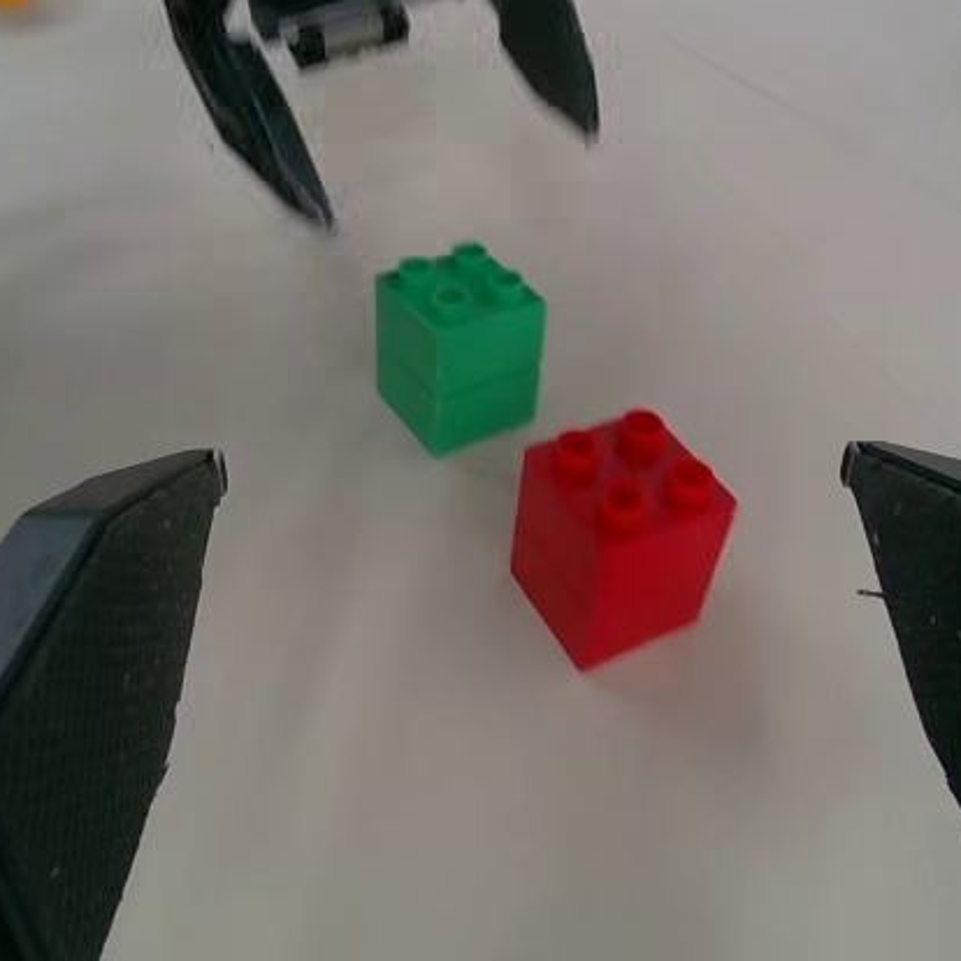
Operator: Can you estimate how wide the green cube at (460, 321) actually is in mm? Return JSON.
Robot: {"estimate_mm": 43}
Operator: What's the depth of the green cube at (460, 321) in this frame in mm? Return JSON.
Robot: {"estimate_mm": 220}
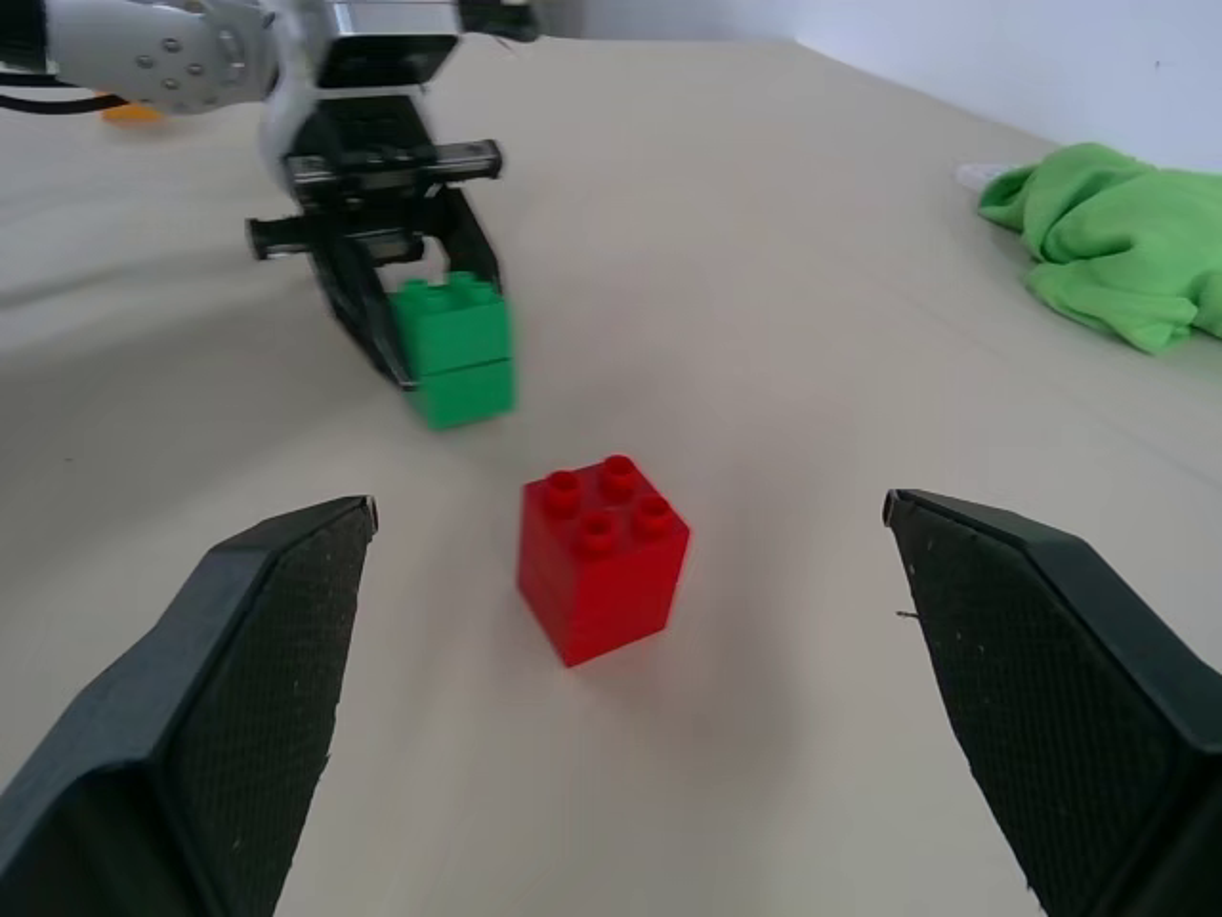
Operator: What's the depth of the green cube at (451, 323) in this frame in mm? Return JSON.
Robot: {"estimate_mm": 237}
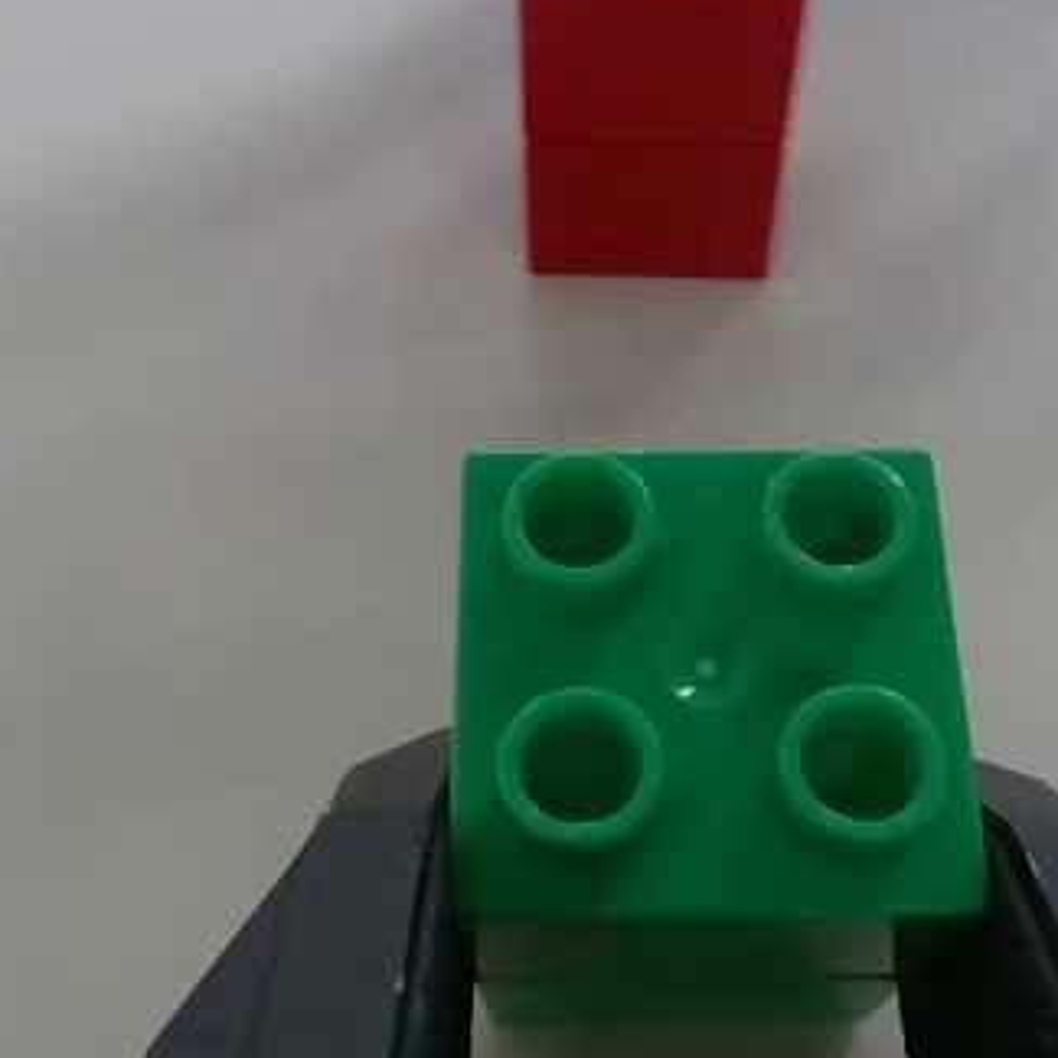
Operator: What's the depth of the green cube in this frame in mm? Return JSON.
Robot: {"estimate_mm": 80}
